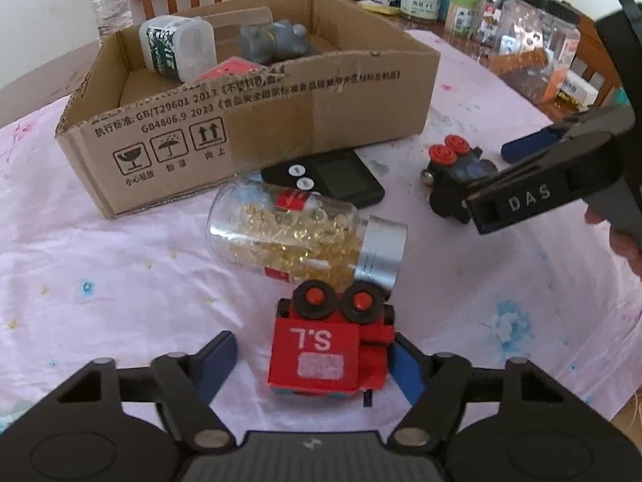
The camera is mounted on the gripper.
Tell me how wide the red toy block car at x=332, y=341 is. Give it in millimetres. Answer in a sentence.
Width-wise, the red toy block car at x=332, y=341 comes in at 46 millimetres.
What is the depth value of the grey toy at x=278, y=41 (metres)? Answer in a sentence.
The distance between the lens and the grey toy at x=278, y=41 is 0.279 metres.
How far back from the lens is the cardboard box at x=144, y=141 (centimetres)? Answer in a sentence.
From the viewpoint of this photo, the cardboard box at x=144, y=141 is 16.8 centimetres away.
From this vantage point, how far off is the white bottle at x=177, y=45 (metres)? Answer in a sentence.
In this image, the depth of the white bottle at x=177, y=45 is roughly 0.238 metres.
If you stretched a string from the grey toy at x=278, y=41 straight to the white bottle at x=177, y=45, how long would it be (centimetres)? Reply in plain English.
Straight-line distance, the grey toy at x=278, y=41 to the white bottle at x=177, y=45: 9.7 centimetres.
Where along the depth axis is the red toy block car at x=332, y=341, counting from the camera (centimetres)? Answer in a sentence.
The distance between the lens and the red toy block car at x=332, y=341 is 13.0 centimetres.
